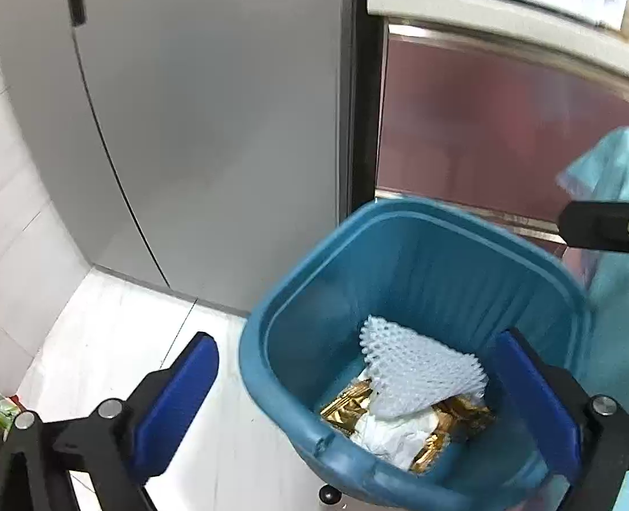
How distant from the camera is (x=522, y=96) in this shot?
410 mm

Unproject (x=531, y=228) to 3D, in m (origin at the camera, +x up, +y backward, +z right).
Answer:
(0.047, -0.562, 0.396)

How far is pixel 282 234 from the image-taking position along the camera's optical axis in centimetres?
65.4

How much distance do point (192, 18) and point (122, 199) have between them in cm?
46.7

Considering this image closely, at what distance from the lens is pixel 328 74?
0.411 meters

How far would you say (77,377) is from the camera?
0.887m

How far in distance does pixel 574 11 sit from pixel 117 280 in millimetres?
1469

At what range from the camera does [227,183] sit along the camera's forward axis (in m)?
0.597

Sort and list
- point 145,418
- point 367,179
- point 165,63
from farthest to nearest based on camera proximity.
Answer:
point 367,179 > point 165,63 > point 145,418

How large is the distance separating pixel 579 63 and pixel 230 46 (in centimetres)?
49.5

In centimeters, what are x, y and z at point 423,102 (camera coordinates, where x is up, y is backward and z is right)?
(23.0, -47.8, 15.9)

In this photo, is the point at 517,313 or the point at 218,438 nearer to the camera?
the point at 517,313

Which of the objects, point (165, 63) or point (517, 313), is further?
point (165, 63)

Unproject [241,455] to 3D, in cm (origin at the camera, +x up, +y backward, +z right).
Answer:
(-48.1, -74.6, -18.7)

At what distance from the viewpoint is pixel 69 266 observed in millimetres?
1050

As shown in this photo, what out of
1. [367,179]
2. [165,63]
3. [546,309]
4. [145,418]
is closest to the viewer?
[145,418]

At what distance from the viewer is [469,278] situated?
24.9cm

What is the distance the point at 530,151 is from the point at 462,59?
185 mm

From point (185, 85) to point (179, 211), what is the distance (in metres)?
0.286

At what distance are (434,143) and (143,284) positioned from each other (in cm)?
98.6

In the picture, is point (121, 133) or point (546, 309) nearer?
point (546, 309)

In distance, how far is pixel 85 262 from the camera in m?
1.125

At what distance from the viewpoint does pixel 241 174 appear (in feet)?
1.880
